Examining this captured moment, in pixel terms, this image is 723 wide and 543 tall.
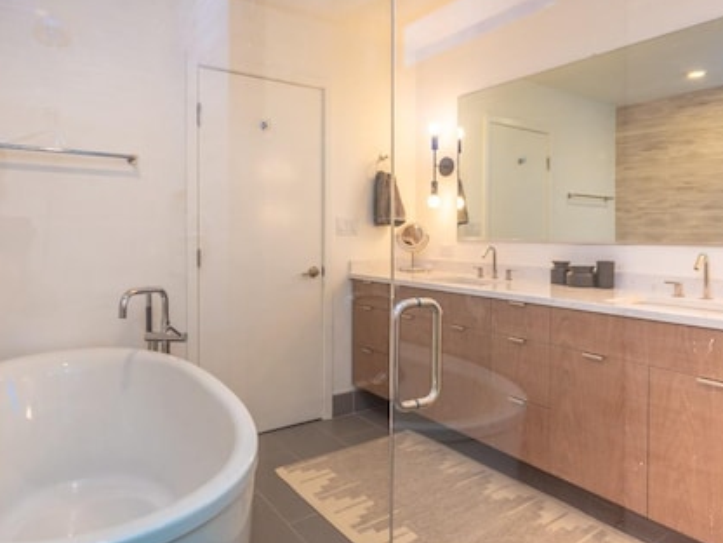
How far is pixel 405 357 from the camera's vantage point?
8.94ft

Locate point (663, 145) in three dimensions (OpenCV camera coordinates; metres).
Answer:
(1.39, -0.59, 2.15)

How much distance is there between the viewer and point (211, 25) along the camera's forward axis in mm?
2519

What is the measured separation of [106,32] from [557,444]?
2818 millimetres

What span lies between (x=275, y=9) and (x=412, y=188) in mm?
1399

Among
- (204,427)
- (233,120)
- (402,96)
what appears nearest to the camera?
(204,427)

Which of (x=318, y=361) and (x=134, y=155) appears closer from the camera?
(x=134, y=155)

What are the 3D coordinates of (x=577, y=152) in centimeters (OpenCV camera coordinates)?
(116, -64, 249)

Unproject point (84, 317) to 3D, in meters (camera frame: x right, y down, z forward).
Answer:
(-1.34, 0.22, 2.28)

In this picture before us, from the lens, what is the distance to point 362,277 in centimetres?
299

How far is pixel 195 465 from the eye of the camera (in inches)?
70.5

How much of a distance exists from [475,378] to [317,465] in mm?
920

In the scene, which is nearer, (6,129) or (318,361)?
(6,129)

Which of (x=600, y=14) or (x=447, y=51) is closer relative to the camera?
(x=600, y=14)

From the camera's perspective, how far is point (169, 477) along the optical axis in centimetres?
193

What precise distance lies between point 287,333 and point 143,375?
37.5 inches

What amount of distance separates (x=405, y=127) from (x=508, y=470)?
7.03ft

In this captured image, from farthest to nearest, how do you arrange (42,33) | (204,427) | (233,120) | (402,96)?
(402,96) > (233,120) > (42,33) > (204,427)

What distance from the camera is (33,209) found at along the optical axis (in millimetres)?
2130

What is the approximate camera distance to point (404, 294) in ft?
9.12

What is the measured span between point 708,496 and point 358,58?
279cm

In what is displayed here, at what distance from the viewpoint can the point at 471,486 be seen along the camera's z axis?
7.27 feet

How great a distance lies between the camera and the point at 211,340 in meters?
2.61
